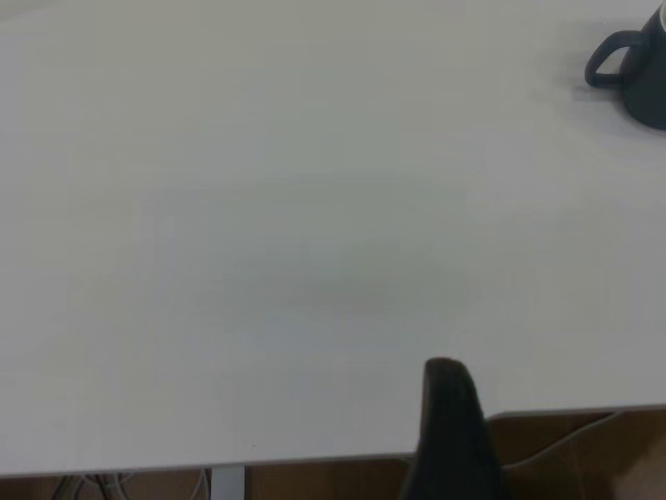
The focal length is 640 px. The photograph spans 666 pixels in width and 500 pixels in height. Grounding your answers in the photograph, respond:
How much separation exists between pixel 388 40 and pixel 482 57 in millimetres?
90

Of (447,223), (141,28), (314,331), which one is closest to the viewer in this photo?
(314,331)

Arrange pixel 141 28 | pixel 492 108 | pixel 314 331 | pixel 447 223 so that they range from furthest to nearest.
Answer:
pixel 141 28, pixel 492 108, pixel 447 223, pixel 314 331

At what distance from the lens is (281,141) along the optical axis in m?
0.568

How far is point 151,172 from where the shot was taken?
1.820ft

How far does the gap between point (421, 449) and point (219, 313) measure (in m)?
0.420

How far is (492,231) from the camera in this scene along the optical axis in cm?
52.8

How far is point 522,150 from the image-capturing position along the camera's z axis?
1.838 feet

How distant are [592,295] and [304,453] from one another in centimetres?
25.4

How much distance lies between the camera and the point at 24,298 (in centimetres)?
50.7

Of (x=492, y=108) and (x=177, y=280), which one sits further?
(x=492, y=108)

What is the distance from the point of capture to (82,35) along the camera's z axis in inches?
24.40

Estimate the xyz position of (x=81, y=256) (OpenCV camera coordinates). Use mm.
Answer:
(-210, -1, 522)

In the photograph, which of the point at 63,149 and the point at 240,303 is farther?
the point at 63,149

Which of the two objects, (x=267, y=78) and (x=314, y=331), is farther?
(x=267, y=78)

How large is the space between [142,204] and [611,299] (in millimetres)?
389

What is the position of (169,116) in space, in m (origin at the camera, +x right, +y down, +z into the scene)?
(-0.155, -0.128, 0.580)

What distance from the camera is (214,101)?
0.586 meters

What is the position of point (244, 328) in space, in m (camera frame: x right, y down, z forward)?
(-0.074, 0.055, 0.494)

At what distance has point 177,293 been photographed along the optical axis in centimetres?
50.7

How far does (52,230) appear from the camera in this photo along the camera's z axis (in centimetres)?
53.2

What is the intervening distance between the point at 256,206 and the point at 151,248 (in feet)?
0.303

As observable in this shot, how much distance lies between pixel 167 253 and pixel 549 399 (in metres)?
0.318
